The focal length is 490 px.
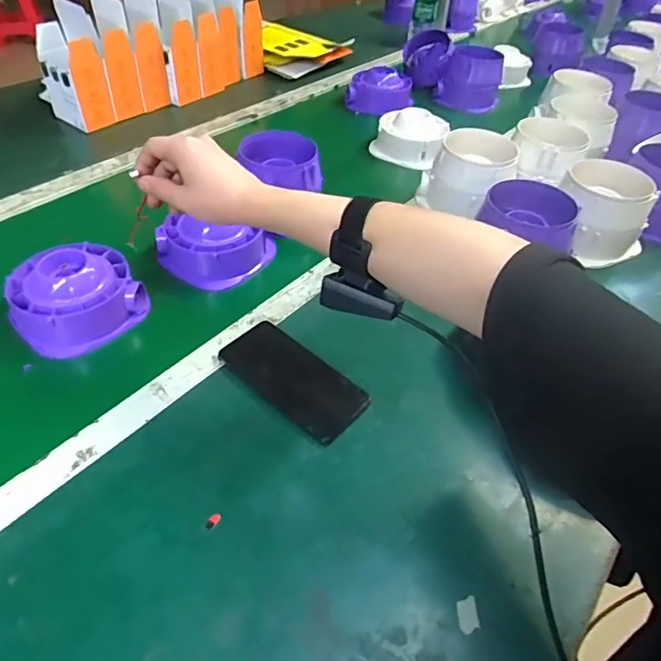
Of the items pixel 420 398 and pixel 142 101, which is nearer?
pixel 420 398

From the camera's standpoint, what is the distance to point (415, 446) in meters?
0.47

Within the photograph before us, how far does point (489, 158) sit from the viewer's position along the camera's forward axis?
0.76m

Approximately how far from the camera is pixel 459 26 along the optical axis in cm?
139.9

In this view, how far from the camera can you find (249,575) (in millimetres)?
389

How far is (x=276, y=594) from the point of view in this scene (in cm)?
38.1

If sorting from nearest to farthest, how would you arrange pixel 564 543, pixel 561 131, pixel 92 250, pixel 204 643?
pixel 204 643 < pixel 564 543 < pixel 92 250 < pixel 561 131

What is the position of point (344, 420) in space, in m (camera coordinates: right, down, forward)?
(0.013, 0.089, 0.488)

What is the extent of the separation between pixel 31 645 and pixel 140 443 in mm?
164

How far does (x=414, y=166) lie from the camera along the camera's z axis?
85.9 centimetres

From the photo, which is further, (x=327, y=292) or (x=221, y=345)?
(x=221, y=345)

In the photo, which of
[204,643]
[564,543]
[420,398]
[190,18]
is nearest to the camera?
[204,643]

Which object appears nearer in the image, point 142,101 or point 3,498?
point 3,498

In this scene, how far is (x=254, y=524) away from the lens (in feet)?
1.36

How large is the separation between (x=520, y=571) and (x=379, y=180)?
0.73m

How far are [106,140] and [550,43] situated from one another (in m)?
1.08

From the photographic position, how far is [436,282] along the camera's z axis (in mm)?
356

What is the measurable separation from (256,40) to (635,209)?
0.83m

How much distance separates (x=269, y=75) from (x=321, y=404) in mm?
898

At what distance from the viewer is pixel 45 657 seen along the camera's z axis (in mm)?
345

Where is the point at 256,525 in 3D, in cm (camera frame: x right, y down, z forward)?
(-6.2, 16.3, 41.3)

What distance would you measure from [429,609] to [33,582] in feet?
0.99

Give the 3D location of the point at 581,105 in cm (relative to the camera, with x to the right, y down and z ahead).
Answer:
(43.3, -38.9, 85.4)
